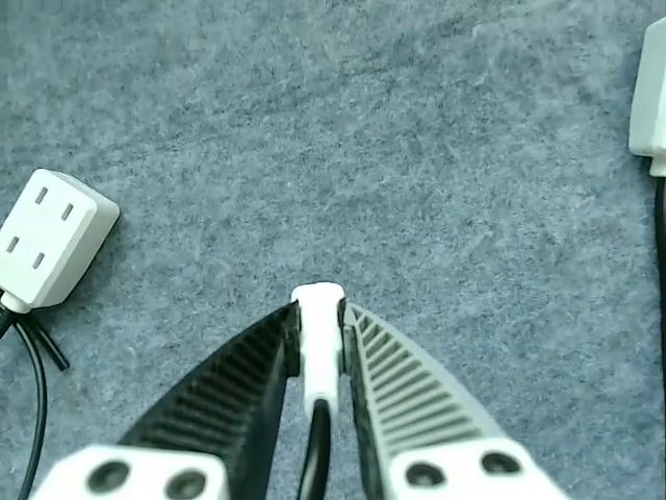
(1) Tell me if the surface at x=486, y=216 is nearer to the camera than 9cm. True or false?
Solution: false
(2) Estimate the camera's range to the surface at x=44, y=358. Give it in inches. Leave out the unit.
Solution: 7.9
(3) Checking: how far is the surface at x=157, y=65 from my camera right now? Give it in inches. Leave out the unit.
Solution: 7.7
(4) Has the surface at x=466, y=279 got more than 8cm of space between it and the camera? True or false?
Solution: true
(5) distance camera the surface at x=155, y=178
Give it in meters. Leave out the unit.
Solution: 0.197
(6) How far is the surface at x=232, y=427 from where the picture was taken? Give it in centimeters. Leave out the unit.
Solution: 8.5
